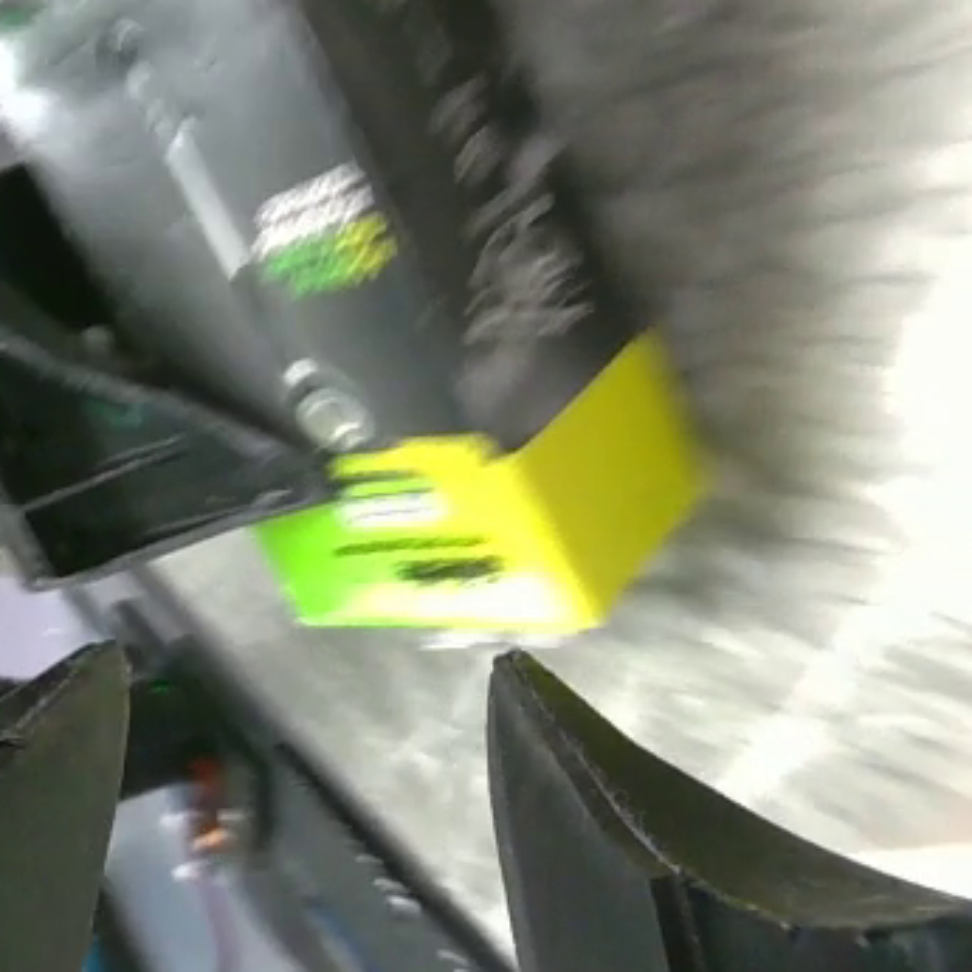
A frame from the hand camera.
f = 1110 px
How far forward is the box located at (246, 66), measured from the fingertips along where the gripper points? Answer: 10.9 cm ahead.
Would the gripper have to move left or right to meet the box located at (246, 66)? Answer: Left, as far as I can tell.
